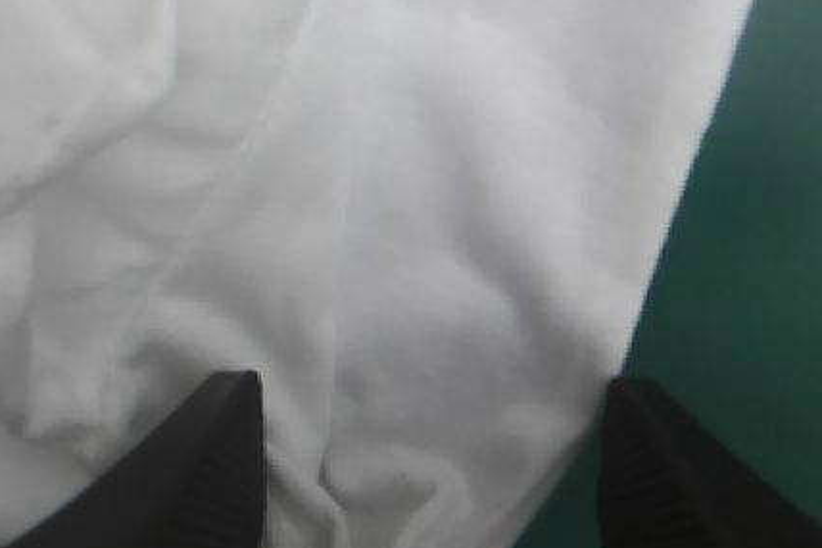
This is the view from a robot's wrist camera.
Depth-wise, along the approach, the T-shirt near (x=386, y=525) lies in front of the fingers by 0.5 centimeters.
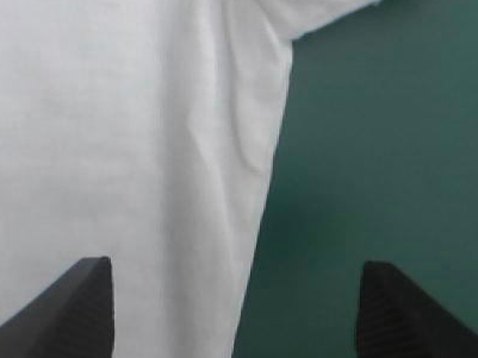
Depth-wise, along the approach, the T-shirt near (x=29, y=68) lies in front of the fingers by 7.8 centimeters.
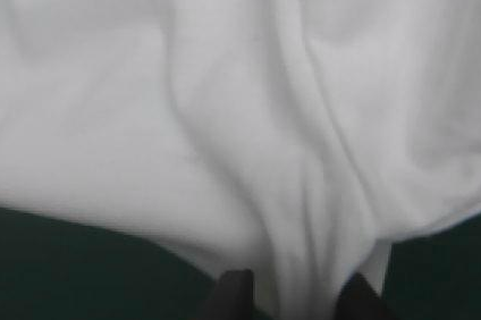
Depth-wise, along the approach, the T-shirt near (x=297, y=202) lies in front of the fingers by 1.0 centimeters.
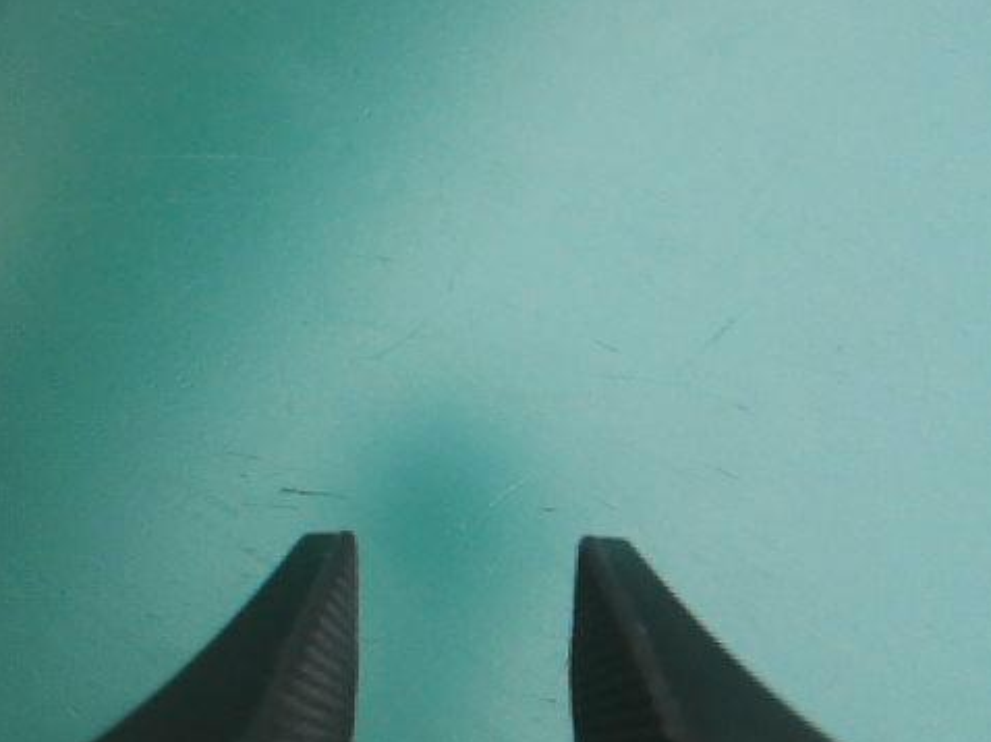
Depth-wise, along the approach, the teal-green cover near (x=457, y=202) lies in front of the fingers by 22.8 centimeters.
